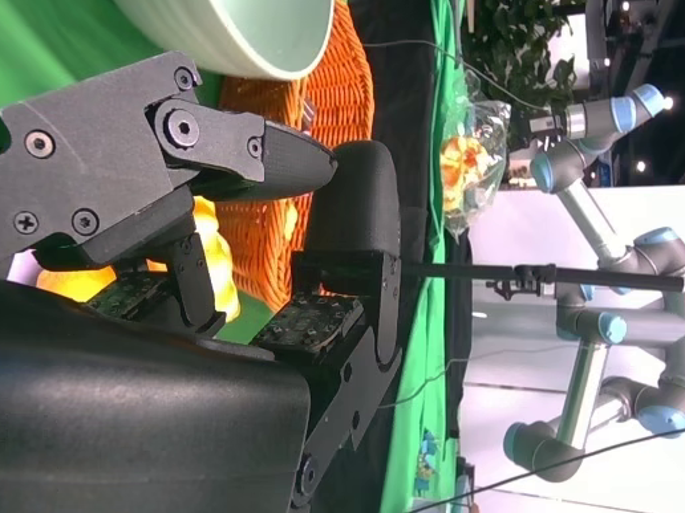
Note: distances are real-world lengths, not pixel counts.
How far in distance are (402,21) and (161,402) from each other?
1.118 metres

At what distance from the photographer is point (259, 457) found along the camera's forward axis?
8.9 cm

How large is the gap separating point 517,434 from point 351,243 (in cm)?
141.6

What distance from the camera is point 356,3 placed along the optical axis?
1.095 metres

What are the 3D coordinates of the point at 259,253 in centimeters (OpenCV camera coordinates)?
(-5.4, -0.2, 33.2)

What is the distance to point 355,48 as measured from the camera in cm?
49.9

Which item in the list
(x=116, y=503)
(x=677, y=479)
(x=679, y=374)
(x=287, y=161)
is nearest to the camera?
(x=116, y=503)

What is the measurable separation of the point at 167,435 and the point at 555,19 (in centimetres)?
484.8

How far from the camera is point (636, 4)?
15.250 feet

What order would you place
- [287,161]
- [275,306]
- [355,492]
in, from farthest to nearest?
[355,492] → [275,306] → [287,161]

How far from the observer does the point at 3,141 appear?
0.083m

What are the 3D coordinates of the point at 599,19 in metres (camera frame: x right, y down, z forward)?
(2.313, -2.145, 4.731)

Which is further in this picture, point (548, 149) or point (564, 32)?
point (564, 32)

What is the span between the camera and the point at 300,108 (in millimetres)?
352

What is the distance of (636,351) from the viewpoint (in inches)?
61.21

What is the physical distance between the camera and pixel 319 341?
0.429 feet

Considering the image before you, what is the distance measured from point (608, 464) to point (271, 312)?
1.634 m

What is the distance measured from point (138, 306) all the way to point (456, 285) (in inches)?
44.87

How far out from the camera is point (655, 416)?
1440 mm

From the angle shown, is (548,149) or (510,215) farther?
(510,215)

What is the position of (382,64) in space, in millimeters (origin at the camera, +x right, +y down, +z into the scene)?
(81, -390, 1049)

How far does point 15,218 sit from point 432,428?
1.005 m

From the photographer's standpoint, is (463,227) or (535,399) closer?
(463,227)
